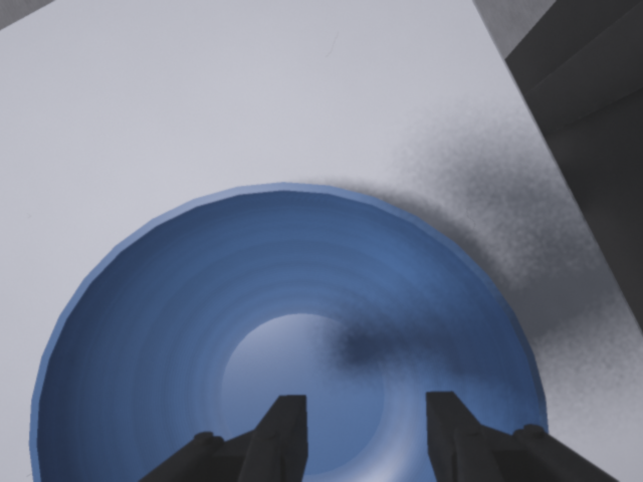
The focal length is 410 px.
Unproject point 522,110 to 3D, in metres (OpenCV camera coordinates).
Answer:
(0.098, -0.063, 0.192)

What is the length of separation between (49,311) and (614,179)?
32.71 inches

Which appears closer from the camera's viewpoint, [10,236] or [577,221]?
[577,221]

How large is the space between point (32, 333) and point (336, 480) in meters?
0.166

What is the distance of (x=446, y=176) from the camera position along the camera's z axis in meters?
0.197

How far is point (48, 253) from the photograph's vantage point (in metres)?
0.215

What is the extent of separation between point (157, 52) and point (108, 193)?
72 millimetres

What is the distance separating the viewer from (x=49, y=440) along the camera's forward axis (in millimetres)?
169

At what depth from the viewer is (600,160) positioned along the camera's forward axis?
71.4 centimetres

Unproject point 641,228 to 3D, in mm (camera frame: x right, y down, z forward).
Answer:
(570, -23, 694)

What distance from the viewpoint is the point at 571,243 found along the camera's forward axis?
19.2 centimetres

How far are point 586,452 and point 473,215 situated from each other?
0.129m

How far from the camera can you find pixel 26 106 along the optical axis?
21.4cm

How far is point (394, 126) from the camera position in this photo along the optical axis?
198 mm

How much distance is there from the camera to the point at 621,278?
0.831m

